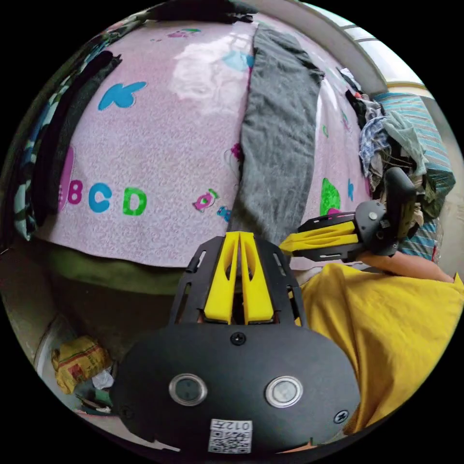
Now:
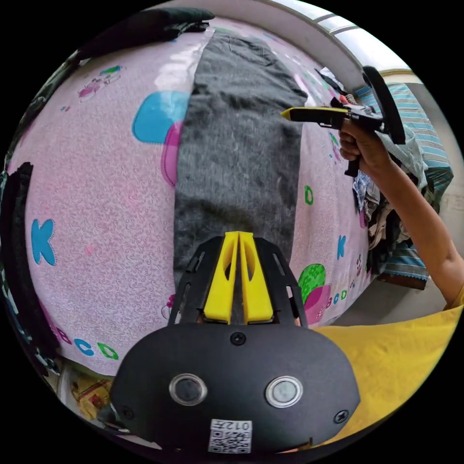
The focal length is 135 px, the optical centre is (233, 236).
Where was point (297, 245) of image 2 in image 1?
[318, 156]
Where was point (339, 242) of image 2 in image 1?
[347, 184]
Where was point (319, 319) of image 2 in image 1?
hidden
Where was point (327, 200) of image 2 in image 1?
[337, 146]
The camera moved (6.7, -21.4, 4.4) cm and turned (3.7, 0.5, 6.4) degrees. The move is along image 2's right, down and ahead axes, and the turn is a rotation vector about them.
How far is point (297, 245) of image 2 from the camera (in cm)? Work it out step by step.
Match in image 1: (318, 156)
Lens distortion: too large to triangulate
Estimated depth ≈ 22.7 cm
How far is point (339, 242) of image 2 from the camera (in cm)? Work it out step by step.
Match in image 1: (347, 184)
Lens distortion: too large to triangulate
Estimated depth ≈ 31.6 cm
